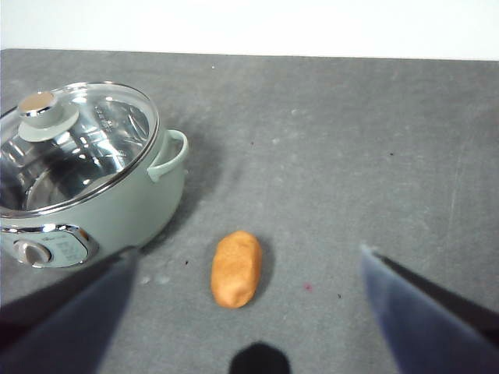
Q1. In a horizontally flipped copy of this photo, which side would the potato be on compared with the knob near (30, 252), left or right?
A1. Left.

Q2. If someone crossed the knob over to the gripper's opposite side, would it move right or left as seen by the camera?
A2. Right.

